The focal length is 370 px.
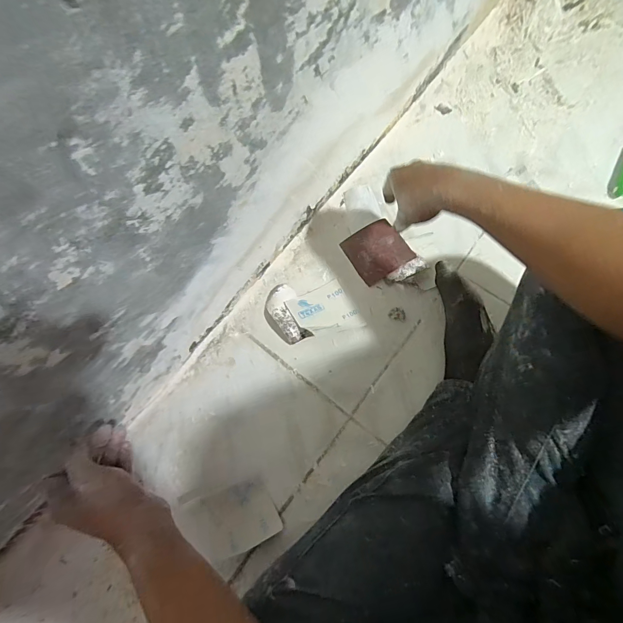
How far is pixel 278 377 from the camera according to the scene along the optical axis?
1.866 feet

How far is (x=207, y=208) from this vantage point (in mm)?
405

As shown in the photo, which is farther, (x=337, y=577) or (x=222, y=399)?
(x=222, y=399)

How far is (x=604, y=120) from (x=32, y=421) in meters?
1.06

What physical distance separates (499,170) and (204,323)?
2.014ft

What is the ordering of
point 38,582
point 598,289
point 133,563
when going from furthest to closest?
point 38,582 > point 133,563 > point 598,289

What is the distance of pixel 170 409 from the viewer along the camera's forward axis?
21.91 inches

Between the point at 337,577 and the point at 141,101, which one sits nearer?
the point at 141,101

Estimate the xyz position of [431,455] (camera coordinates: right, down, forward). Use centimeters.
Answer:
(14.8, 17.7, 44.9)

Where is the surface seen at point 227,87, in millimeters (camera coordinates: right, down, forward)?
(-75, -201, 327)

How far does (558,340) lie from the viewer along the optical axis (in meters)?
0.38

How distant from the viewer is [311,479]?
1.696ft

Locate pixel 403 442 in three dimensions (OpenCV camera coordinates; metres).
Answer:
(0.122, 0.173, 0.484)

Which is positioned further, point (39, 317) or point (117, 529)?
point (117, 529)

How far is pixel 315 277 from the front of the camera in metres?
0.63

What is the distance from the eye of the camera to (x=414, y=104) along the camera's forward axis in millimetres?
764

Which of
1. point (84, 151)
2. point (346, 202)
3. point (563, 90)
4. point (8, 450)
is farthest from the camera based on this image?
point (563, 90)

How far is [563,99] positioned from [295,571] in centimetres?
95.2

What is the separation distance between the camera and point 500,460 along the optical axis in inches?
16.33

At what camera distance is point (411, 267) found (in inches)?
23.58

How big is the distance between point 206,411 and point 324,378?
185 millimetres

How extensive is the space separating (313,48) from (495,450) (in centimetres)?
49.1

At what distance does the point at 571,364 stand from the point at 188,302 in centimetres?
45.1
